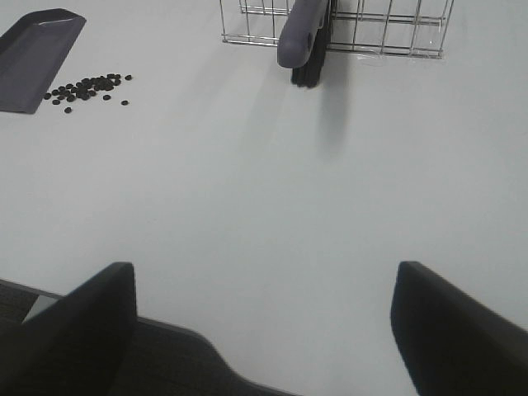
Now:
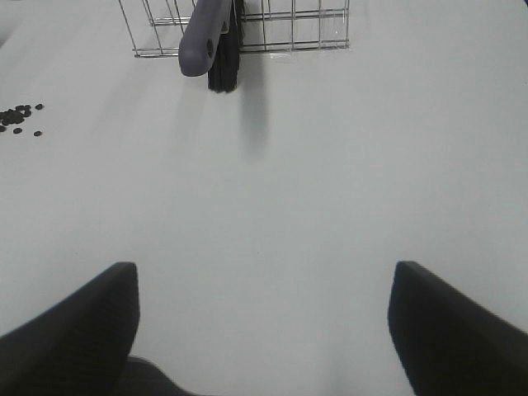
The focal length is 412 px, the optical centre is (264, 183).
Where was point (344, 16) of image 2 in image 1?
[440, 25]
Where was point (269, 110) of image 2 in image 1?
[349, 112]
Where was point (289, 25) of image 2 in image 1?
[380, 28]
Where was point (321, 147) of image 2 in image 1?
[400, 157]
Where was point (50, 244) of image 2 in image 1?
[125, 209]
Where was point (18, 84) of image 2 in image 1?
[111, 53]
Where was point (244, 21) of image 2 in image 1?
[334, 19]
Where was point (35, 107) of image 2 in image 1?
[125, 77]
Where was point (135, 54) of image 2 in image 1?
[223, 39]
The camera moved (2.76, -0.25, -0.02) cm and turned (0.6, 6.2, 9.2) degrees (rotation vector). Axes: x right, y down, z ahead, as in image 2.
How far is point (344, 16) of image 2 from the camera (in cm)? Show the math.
Match in image 1: (440, 25)
Lens distortion: small
With the camera's turn undone = (440, 25) rotated by (-0.6, -6.2, -9.2) degrees = (363, 14)
Parallax in x = 363 - 344 = 19 px
Pixels from centre = 363 - 264 = 99 px
Depth = (focal length * move right - pixels from centre * move ahead) / parallax = (412 * 2.76 - 99 * (-0.02)) / 19 = (1137.12 - (-1.98)) / 19 = 1139.1 / 19 = 60.0 cm
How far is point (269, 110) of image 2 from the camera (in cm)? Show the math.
Match in image 1: (349, 112)
Lens distortion: small
With the camera's turn undone = (349, 112) rotated by (-0.6, -6.2, -9.2) degrees = (292, 109)
Parallax in x = 292 - 269 = 23 px
Pixels from centre = 292 - 264 = 28 px
Depth = (focal length * move right - pixels from centre * move ahead) / parallax = (412 * 2.76 - 28 * (-0.02)) / 23 = (1137.12 - (-0.56)) / 23 = 1137.68 / 23 = 49.5 cm
